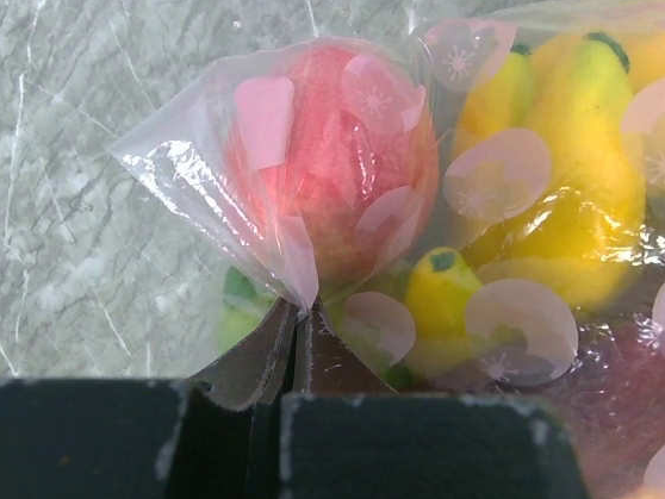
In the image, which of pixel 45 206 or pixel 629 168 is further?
pixel 45 206

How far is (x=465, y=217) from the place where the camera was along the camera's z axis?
149 millimetres

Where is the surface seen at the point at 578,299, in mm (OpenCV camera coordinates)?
(72, 15, 137)

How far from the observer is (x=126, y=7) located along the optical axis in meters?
0.22

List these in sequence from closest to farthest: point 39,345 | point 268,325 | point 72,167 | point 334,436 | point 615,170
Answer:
point 334,436 < point 268,325 < point 615,170 < point 72,167 < point 39,345

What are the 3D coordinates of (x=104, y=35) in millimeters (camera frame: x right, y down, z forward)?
(-112, -106, 225)

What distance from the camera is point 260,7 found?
0.21 m

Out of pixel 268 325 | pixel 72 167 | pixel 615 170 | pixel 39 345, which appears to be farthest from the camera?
pixel 39 345

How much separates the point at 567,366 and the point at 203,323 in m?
0.18

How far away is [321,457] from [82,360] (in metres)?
0.28

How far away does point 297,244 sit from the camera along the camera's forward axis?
13.9 centimetres

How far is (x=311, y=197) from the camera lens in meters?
0.14

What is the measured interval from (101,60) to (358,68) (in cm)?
14.6

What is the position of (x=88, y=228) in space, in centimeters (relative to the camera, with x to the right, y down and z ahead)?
(-13.3, -1.2, 25.0)

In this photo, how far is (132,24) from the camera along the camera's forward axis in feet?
0.73

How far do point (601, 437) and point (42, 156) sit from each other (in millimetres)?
277

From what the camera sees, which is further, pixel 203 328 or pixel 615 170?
pixel 203 328

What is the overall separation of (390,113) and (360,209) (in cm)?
3.4

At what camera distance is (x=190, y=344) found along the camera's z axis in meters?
0.26

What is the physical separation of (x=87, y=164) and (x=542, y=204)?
219 mm

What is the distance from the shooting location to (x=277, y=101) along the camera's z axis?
0.15 meters

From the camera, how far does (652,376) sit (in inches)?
5.31

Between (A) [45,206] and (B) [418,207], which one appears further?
(A) [45,206]
